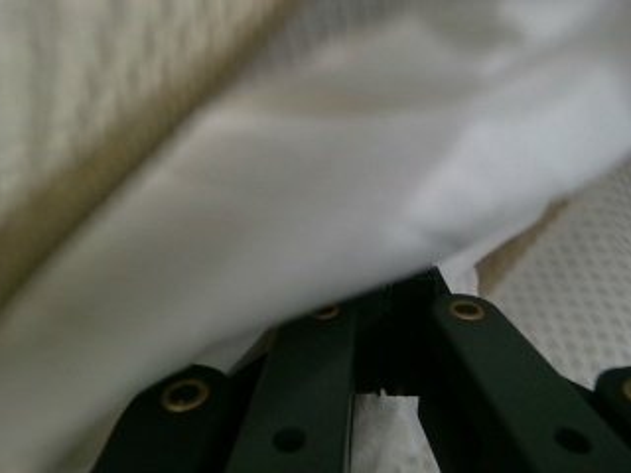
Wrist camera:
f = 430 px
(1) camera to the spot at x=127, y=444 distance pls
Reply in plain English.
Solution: In camera coordinates, the spot at x=127, y=444 has a depth of 2.0 in.
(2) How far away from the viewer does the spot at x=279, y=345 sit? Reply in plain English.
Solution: The distance from the camera to the spot at x=279, y=345 is 2.6 in.
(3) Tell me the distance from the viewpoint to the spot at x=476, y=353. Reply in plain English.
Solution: The range from the camera to the spot at x=476, y=353 is 2.4 in.
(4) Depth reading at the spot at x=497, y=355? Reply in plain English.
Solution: The spot at x=497, y=355 has a depth from the camera of 2.4 in.
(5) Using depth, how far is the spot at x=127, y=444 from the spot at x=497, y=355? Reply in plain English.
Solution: The 3D distance between the spot at x=127, y=444 and the spot at x=497, y=355 comes to 2.0 in.
